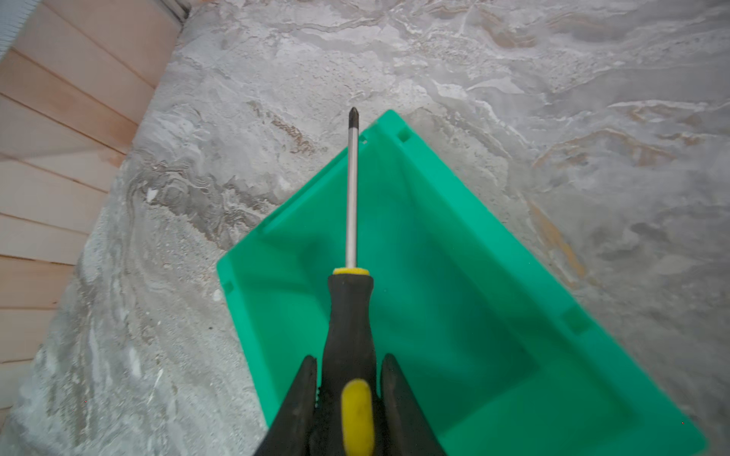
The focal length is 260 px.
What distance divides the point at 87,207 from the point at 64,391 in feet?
0.755

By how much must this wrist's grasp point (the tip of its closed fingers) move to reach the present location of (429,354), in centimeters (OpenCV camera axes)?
(4.6, 2.4, 6.4)

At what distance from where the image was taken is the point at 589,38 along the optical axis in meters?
0.175

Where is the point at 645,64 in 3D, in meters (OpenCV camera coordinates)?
(0.180, -0.093, 0.158)

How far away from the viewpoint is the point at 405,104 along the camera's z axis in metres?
0.219

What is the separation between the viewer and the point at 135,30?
38.3 cm

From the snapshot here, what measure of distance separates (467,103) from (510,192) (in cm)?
7.6

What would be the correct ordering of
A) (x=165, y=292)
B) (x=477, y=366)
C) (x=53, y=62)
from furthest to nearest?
(x=53, y=62)
(x=165, y=292)
(x=477, y=366)

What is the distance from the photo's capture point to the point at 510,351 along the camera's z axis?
144mm

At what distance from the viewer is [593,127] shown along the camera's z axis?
6.26 inches

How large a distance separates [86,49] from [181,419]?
1.487 ft

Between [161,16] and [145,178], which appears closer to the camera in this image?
[145,178]

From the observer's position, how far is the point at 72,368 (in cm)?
29.7

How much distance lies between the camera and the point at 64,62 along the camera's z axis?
33.1 centimetres

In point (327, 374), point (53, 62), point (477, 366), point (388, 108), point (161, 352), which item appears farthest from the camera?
point (53, 62)

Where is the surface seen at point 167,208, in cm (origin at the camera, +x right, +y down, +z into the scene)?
(-22.7, -2.0, 31.1)

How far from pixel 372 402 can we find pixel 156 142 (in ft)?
1.456

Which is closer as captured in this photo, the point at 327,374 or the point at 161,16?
the point at 327,374

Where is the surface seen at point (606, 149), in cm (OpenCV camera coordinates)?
(15.1, -4.3, 15.3)

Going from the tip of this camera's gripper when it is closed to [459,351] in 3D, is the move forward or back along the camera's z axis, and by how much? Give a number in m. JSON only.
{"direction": "forward", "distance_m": 0.059}

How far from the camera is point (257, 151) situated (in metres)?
0.276

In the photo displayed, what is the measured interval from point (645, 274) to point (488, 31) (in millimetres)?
191

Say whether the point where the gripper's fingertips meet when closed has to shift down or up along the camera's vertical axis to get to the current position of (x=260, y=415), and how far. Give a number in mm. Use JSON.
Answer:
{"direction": "down", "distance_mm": 83}

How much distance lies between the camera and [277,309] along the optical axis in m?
0.157

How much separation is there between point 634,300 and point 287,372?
0.596 ft

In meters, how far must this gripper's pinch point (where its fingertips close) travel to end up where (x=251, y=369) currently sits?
0.062

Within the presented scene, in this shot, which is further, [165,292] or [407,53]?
[165,292]
